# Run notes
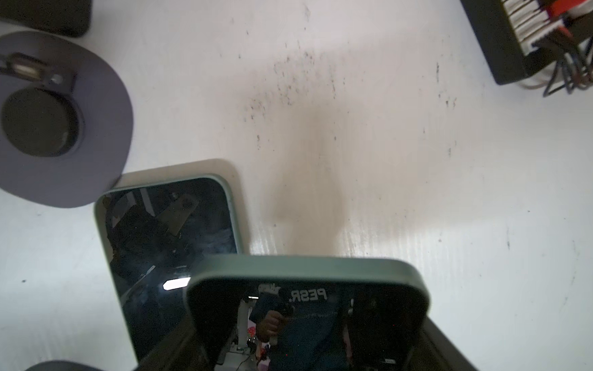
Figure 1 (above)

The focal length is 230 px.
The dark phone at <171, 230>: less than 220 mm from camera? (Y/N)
Y

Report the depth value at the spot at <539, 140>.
about 137 mm

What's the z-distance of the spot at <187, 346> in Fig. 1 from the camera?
about 74 mm

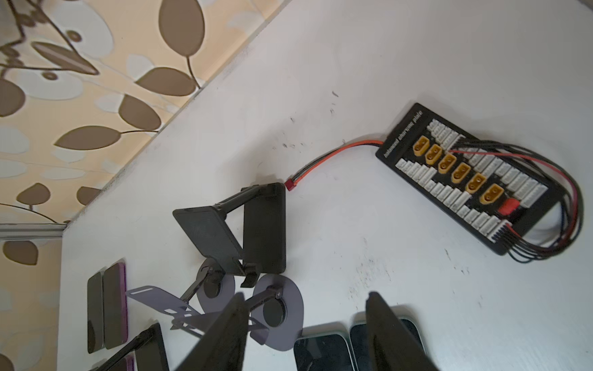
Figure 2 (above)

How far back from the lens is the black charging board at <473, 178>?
about 203 mm

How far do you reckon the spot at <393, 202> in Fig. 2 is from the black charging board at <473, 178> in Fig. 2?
about 75 mm

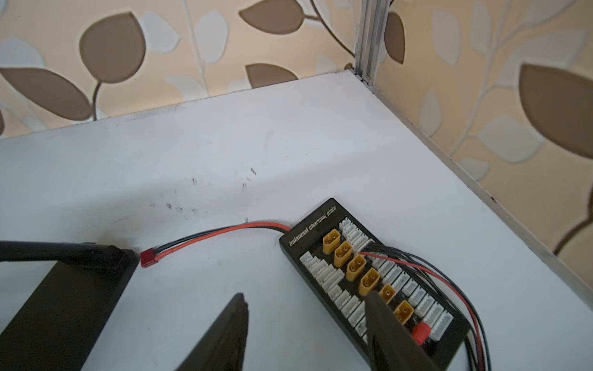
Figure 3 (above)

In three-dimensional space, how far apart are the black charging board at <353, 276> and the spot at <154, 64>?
about 441 mm

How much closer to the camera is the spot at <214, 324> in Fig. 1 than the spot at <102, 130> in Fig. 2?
406 mm

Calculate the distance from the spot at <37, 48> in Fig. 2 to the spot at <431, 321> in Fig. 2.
about 612 mm

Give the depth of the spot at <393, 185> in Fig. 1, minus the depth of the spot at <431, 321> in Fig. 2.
-80 mm

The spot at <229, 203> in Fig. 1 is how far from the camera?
about 133 mm

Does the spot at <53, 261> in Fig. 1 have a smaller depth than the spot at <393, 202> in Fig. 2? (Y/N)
Y

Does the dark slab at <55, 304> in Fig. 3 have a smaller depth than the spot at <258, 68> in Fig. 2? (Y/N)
Y

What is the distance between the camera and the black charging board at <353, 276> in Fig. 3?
about 177 mm

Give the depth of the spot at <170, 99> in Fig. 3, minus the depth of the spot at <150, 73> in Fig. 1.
309 mm

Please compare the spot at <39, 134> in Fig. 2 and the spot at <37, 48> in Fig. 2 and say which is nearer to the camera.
the spot at <37, 48> in Fig. 2

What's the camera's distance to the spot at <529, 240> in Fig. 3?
about 232 mm

